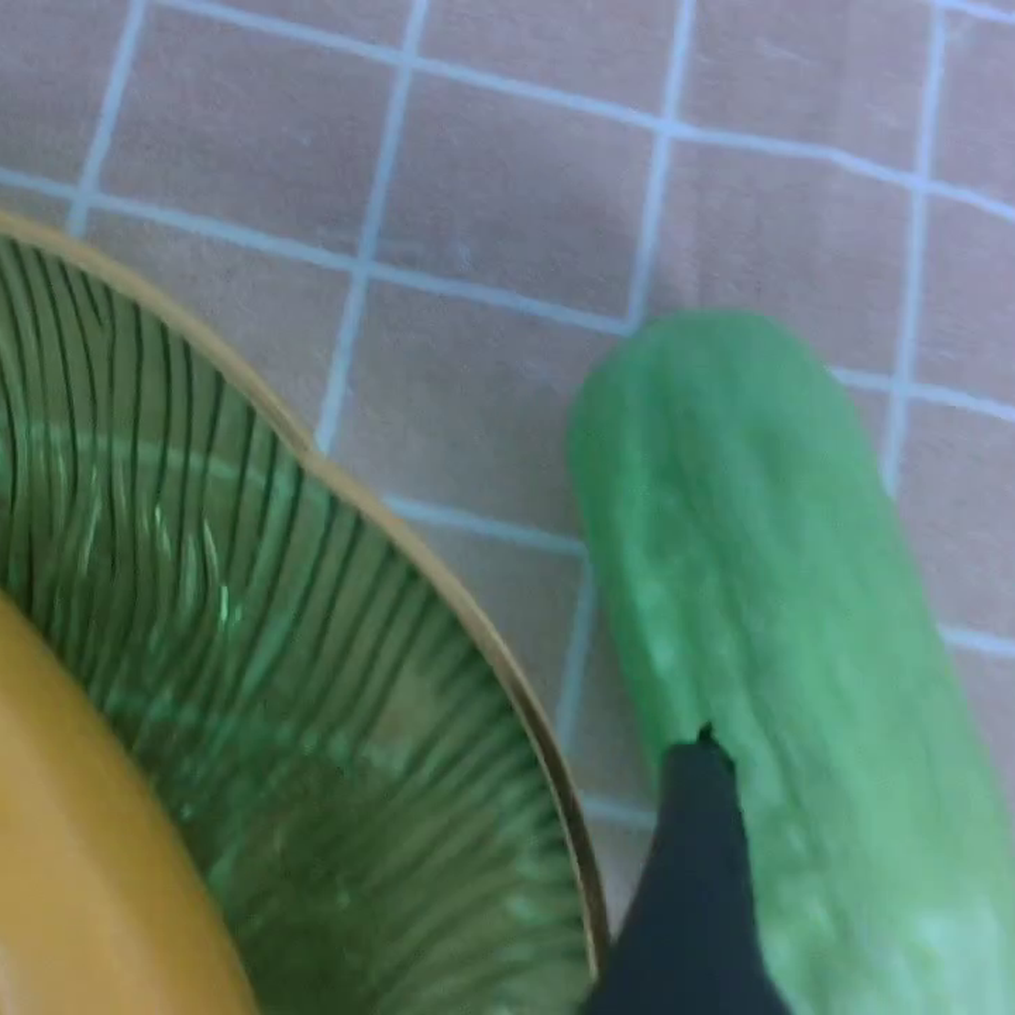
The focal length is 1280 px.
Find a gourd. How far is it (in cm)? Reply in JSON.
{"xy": [790, 636], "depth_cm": 17.0}
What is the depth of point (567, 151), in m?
0.230
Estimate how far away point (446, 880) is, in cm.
17.8
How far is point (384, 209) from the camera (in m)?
0.225
